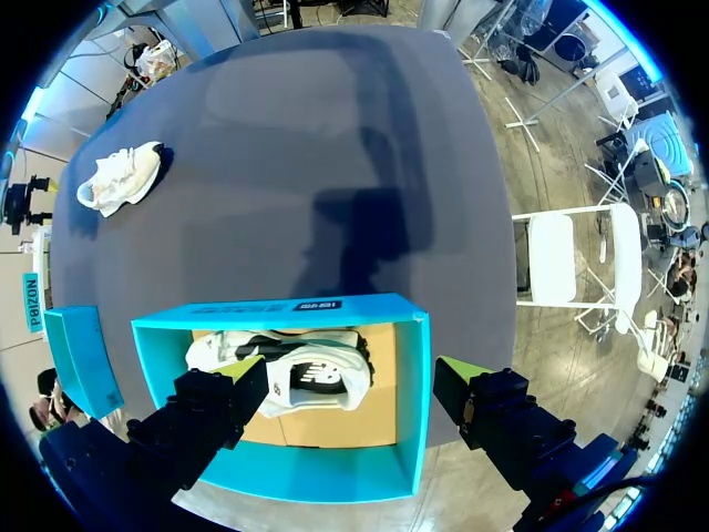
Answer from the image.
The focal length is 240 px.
* **closer to viewer pixel (468,137) vs the shoebox seen at (411,410):** the shoebox seen at (411,410)
* **pixel (494,300) range from camera:** 35.4 cm
* **estimated depth of pixel (390,206):** 34.6 cm
* **pixel (219,242) or pixel (429,384) nearer camera:** pixel (429,384)
* **range pixel (390,206) to the shoebox seen at (411,410):** 29.3 cm
